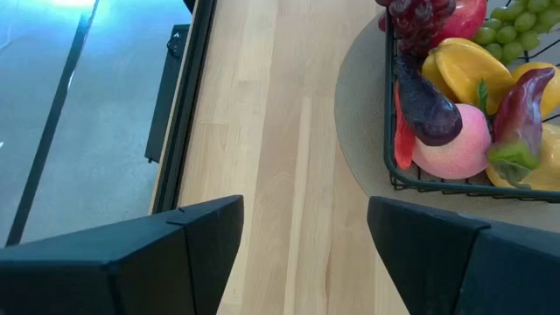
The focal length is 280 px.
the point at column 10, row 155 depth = 148.2 centimeters
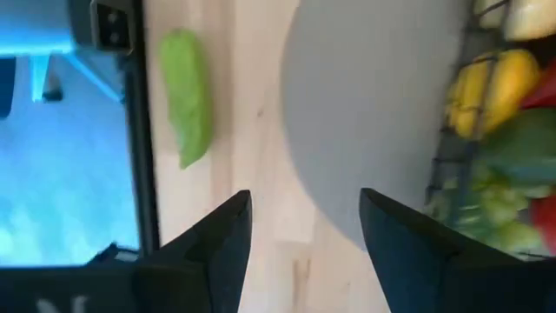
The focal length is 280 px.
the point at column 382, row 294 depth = 30.7 centimeters
